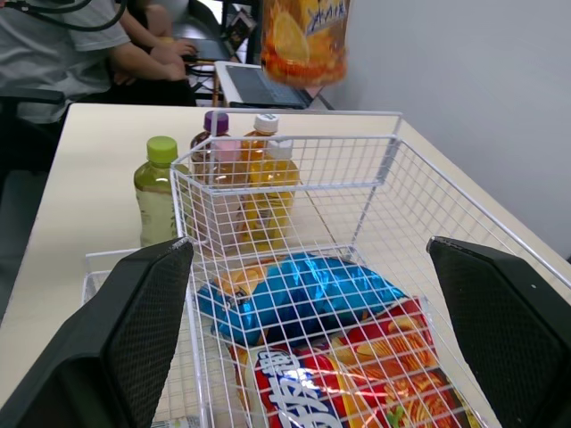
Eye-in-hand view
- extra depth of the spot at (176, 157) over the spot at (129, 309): 28.8 centimetres
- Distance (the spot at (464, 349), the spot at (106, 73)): 123.0 centimetres
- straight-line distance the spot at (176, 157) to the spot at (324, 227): 25.0 centimetres
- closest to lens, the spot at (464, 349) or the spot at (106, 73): the spot at (464, 349)
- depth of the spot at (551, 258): 56.6 centimetres
